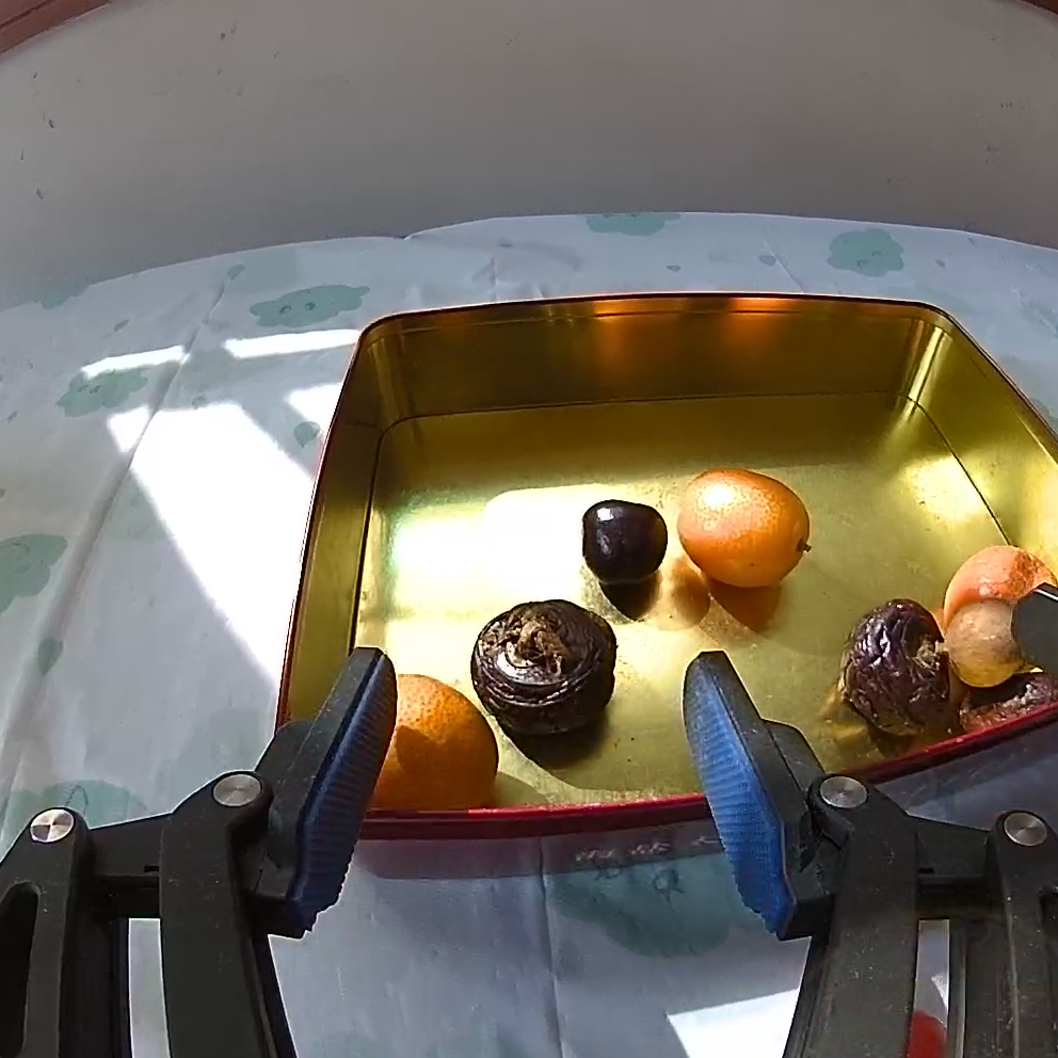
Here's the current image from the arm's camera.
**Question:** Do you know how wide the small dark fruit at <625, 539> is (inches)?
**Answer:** Roughly 1.0 inches.

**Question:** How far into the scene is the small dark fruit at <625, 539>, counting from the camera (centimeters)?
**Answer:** Roughly 19.1 centimeters.

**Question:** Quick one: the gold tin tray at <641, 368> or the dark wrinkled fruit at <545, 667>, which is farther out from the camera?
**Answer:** The gold tin tray.

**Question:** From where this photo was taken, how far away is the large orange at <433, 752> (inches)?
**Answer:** Roughly 5.1 inches.

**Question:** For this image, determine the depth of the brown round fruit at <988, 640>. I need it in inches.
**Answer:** Roughly 5.3 inches.

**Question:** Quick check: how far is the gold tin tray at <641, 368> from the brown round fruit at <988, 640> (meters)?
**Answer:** Roughly 0.164 meters.

